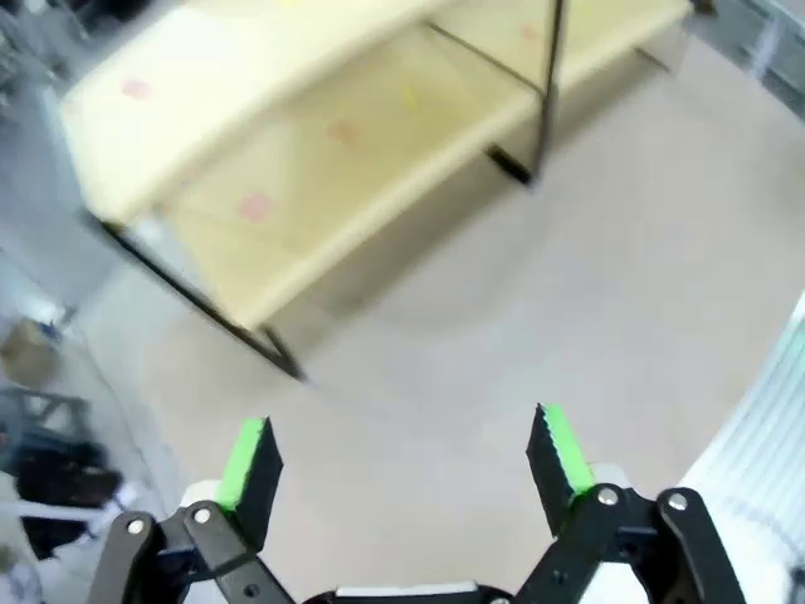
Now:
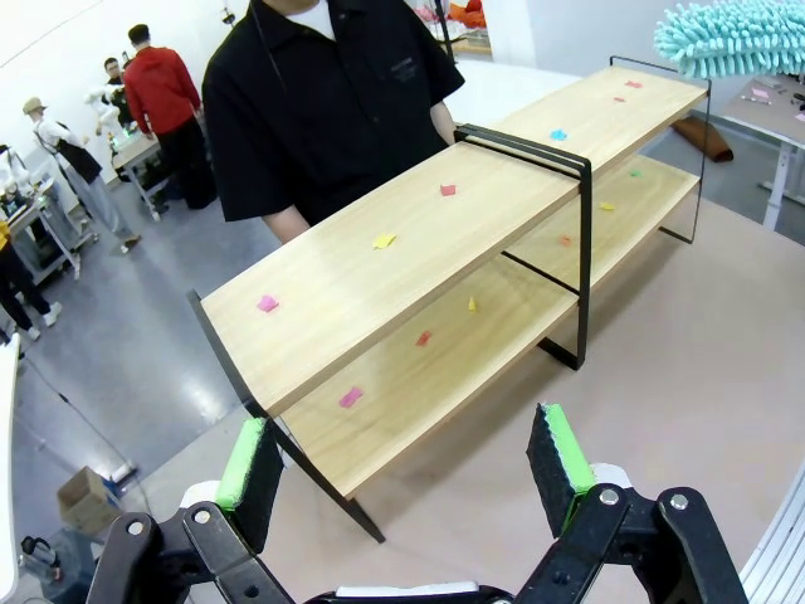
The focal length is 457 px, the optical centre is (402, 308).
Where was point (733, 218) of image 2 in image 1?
[721, 61]
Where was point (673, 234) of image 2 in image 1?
[652, 59]
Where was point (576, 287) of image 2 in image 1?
[540, 84]
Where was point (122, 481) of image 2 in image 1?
[62, 323]
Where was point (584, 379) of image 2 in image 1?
[539, 201]
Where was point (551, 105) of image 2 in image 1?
out of view
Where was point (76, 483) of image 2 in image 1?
[15, 339]
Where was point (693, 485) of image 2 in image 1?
[657, 340]
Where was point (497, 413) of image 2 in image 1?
[435, 227]
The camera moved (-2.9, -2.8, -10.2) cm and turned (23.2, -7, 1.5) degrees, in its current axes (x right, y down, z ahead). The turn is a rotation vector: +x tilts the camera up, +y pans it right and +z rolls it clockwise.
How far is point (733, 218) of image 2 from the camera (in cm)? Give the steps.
In image 1: (721, 61)
Lens distortion: too large to triangulate
Depth ≈ 82.4 cm
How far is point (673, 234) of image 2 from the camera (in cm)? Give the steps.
In image 1: (652, 59)
Lens distortion: too large to triangulate
Depth ≈ 83.7 cm
